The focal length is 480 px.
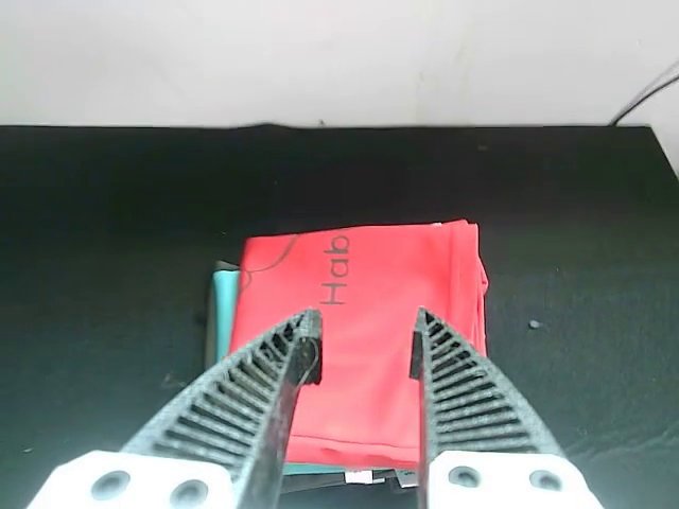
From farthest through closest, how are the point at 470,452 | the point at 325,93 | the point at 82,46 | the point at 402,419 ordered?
the point at 325,93, the point at 82,46, the point at 402,419, the point at 470,452

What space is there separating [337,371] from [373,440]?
0.043 metres

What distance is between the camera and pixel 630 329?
1.269ft

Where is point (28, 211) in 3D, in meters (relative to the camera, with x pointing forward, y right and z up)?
(0.375, -0.237, 0.028)

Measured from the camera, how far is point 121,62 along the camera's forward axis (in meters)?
0.356

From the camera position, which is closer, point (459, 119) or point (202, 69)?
point (202, 69)

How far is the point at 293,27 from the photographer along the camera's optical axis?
13.37 inches

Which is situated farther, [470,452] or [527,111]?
[527,111]

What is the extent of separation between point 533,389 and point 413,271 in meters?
0.131

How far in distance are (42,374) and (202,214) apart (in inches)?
6.17

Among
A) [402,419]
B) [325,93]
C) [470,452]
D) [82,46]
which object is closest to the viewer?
[470,452]

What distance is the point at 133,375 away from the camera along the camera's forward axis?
0.327m

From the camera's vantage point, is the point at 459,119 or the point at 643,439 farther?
the point at 459,119

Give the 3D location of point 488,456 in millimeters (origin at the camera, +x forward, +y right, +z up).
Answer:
(78, 25, -34)

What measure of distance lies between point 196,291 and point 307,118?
185 mm

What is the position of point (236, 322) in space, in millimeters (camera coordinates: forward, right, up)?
(303, -62, -47)

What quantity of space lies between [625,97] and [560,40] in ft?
0.399

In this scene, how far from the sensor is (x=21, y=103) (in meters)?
0.384

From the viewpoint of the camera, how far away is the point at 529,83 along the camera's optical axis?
0.422m

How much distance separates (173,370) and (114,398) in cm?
4.0

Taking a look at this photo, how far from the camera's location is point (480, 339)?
1.013 ft

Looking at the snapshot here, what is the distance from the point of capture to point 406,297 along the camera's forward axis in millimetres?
317

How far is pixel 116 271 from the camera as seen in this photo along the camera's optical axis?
360 mm
